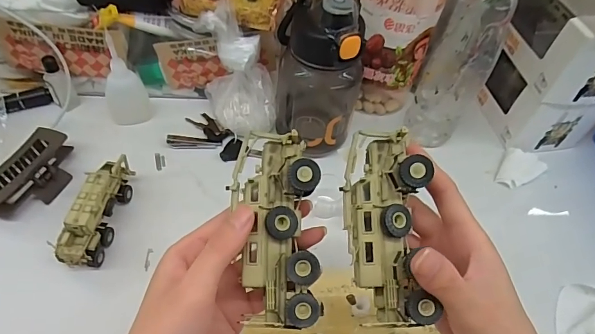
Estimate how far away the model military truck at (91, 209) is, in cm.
38.8
